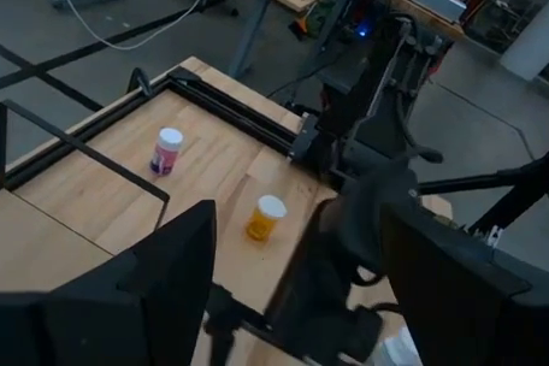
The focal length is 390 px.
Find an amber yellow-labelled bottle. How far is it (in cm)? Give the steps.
Pixel: (270, 211)
Opposite edges: (250, 237), (278, 199)
Apparent size = √((278 − 250)² + (237 − 199)²) = 47 px
Physical size ≈ 7.8 cm
Distance = focal length × physical size / apparent size = 390 × 7.8 / 47 = 64.7 cm
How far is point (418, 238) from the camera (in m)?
0.08
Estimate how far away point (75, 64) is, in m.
2.18
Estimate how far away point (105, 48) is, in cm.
241.3
